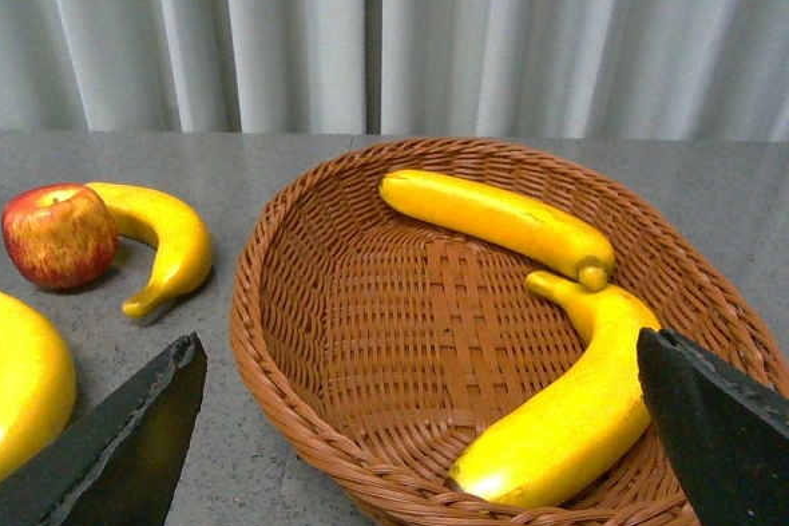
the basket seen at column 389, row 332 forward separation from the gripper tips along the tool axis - 17.5 cm
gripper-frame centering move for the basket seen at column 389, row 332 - right 0.9 cm / down 14.9 cm
